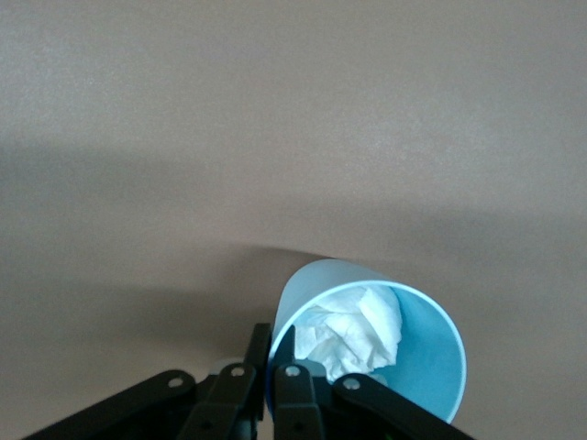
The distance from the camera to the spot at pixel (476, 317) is 22.0 cm.
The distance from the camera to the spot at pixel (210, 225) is 19.0 cm.
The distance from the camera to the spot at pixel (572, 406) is 24.1 cm.
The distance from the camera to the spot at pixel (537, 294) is 22.3 cm.
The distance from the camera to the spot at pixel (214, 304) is 19.8 cm.
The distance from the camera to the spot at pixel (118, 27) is 16.8 cm.
